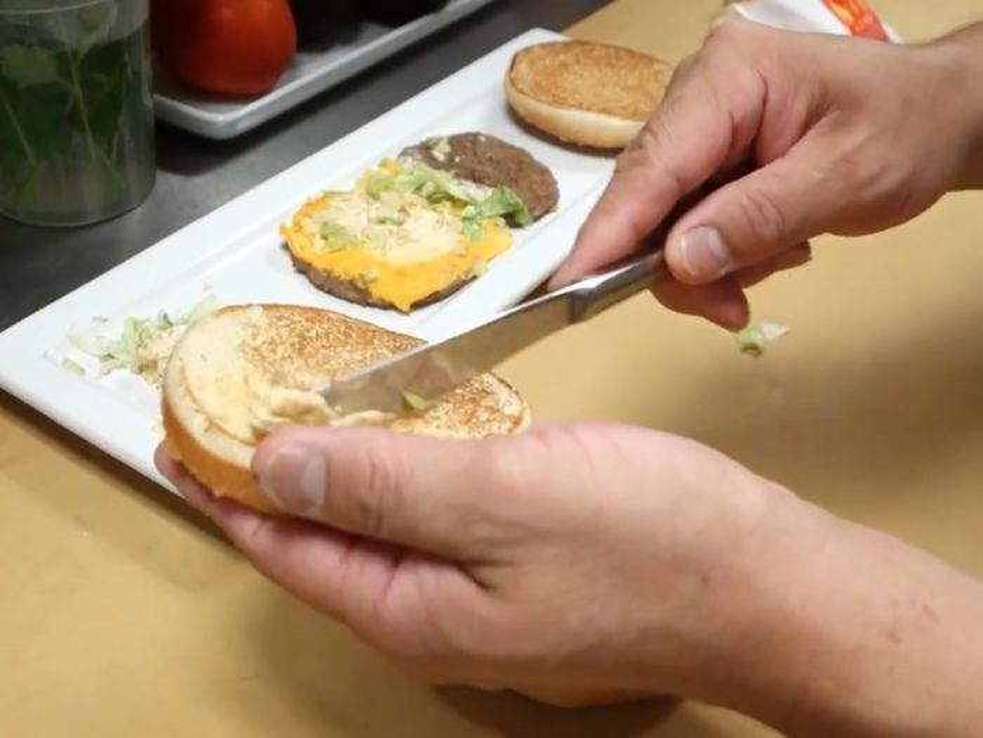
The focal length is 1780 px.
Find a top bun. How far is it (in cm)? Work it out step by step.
Location: (586, 90)
Edge pixels: (506, 85), (662, 96)
Apparent size = sqrt((662 - 506)^2 + (96 - 85)^2) = 156 px
Physical size ≈ 7.4 cm
Distance from the camera = focal length * physical size / apparent size = 1780 * 7.4 / 156 = 84.4 cm
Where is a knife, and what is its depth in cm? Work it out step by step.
Location: (496, 338)
Edge pixels: (336, 411), (687, 208)
Apparent size = sqrt((687 - 336)^2 + (411 - 208)^2) = 405 px
Physical size ≈ 12.6 cm
Distance from the camera = focal length * physical size / apparent size = 1780 * 12.6 / 405 = 55.4 cm
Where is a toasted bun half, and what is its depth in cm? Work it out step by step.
Location: (292, 364)
Edge pixels: (163, 392), (517, 392)
Apparent size = 517 - 163 = 354 px
Physical size ≈ 11.7 cm
Distance from the camera = focal length * physical size / apparent size = 1780 * 11.7 / 354 = 58.8 cm
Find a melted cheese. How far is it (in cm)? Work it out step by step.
Location: (391, 243)
Edge pixels: (281, 229), (503, 252)
Apparent size = sqrt((503 - 281)^2 + (252 - 229)^2) = 223 px
Physical size ≈ 9.1 cm
Distance from the camera = focal length * physical size / apparent size = 1780 * 9.1 / 223 = 72.6 cm
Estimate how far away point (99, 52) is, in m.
0.722
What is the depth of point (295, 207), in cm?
76.5
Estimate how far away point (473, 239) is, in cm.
74.1
